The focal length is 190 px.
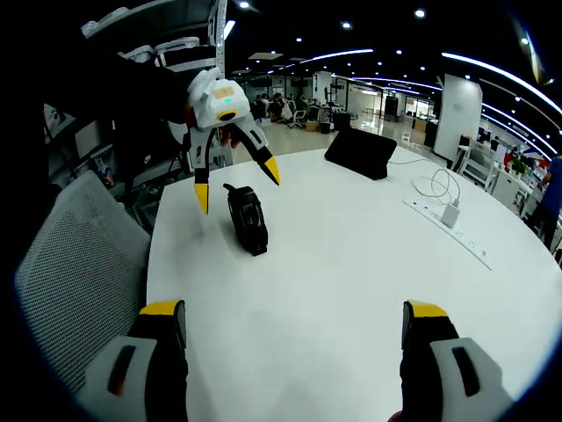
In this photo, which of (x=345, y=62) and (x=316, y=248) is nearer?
(x=316, y=248)

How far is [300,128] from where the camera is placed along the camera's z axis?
15.337 ft

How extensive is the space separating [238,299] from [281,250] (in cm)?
10.7

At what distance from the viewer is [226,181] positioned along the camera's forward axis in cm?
51.3

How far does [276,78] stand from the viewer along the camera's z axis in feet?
16.555

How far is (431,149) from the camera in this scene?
387.1 cm

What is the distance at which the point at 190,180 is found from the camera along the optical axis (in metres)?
0.537

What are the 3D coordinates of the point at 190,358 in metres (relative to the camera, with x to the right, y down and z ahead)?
(-0.113, 0.165, 0.148)

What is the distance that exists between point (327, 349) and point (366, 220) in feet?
0.858

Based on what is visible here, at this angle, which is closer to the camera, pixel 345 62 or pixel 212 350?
pixel 212 350

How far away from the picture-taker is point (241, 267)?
0.877 feet

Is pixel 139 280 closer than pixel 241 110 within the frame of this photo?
No

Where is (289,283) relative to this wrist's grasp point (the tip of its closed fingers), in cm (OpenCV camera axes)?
(-0.2, 3.0, 11.9)

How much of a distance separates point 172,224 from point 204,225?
3.37 inches

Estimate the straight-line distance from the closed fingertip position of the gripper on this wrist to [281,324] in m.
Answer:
0.097

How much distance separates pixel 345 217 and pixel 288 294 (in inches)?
7.91

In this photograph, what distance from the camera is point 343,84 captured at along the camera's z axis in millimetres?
4762

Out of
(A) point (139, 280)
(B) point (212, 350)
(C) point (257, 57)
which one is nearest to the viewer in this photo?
(B) point (212, 350)

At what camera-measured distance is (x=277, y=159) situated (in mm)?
648

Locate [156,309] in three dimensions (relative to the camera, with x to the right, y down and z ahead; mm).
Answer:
(-75, 53, 77)

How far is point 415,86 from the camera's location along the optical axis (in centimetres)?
392.2

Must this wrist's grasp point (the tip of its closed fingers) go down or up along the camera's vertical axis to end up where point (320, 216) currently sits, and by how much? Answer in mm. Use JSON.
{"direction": "up", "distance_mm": 61}

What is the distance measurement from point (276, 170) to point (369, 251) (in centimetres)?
20.3

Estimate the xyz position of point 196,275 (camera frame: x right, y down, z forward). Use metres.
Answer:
(-0.141, 0.090, 0.251)

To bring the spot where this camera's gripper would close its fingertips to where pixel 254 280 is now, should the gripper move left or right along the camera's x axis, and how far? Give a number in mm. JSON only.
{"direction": "left", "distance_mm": 52}

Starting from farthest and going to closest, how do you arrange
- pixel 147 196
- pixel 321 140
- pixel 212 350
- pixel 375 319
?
pixel 321 140
pixel 147 196
pixel 375 319
pixel 212 350

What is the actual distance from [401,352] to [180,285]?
0.316 meters
